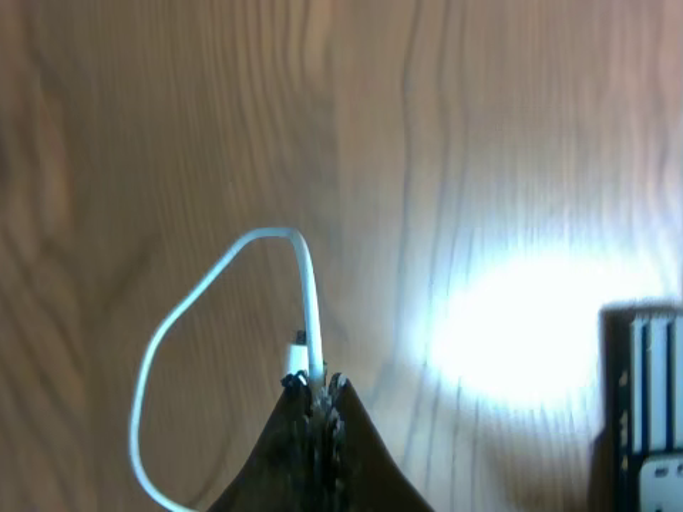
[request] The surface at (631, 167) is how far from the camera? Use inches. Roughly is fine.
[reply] About 14 inches
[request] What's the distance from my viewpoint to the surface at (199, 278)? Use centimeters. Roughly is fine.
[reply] About 31 centimeters
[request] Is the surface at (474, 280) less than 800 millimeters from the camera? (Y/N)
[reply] Y
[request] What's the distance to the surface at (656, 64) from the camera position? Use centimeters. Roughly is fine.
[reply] About 36 centimeters
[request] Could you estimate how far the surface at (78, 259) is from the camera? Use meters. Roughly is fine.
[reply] About 0.29 meters
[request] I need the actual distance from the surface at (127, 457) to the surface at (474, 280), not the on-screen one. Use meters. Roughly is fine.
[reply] About 0.27 meters
